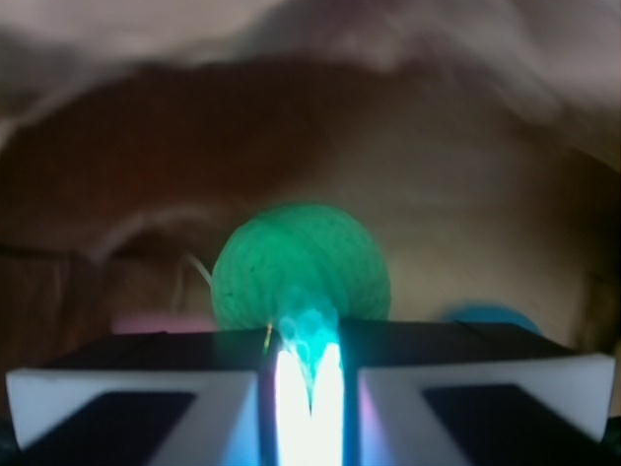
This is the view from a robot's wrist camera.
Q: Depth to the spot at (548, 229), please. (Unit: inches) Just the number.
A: 5.1
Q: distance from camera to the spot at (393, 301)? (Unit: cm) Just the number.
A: 13.0
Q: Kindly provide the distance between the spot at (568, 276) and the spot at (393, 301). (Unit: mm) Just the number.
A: 73
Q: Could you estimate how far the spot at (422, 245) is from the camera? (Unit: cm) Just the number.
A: 13.4
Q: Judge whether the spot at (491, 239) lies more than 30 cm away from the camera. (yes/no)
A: no
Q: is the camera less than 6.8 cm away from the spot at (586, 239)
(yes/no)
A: no
